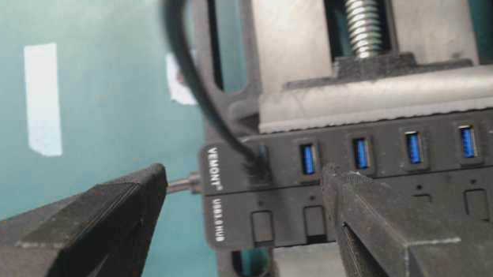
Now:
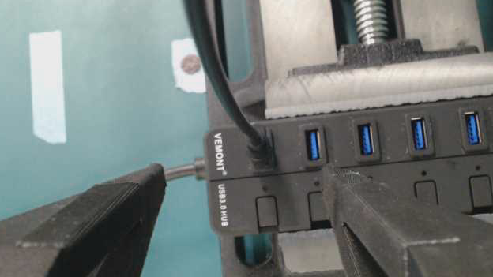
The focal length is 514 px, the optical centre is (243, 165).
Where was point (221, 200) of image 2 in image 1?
[216, 215]
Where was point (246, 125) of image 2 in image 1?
[236, 143]
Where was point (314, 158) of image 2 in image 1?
[308, 172]
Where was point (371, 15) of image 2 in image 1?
[365, 28]
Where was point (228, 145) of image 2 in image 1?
[223, 160]
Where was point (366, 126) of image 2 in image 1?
[361, 140]
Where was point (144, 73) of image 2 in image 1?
[139, 86]
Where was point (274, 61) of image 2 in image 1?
[269, 74]
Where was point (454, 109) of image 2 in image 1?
[449, 122]
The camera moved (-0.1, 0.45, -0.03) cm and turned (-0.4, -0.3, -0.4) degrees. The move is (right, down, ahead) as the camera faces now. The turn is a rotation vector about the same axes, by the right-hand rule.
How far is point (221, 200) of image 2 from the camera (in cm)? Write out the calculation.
In image 1: (216, 215)
Lens distortion: small
Corrected for the turn = (216, 215) rotated by (0.4, 0.3, 0.4) degrees = (218, 211)
Shift in y = 211 - 200 = 11 px
Pixels from centre = 211 - 165 = 46 px
Depth = (focal length · move down - pixels from centre · move ahead) / shift = (514 · 0.45 - 46 · (-0.03)) / 11 = (231.3 - (-1.38)) / 11 = 232.68 / 11 = 21.2 cm
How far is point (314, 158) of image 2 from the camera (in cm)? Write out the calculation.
In image 1: (308, 172)
Lens distortion: small
Corrected for the turn = (308, 172) rotated by (0.4, 0.3, 0.4) degrees = (311, 169)
Shift in y = 169 - 158 = 11 px
Pixels from centre = 169 - 165 = 4 px
Depth = (focal length · move down - pixels from centre · move ahead) / shift = (514 · 0.45 - 4 · (-0.03)) / 11 = (231.3 - (-0.12)) / 11 = 231.42 / 11 = 21.0 cm
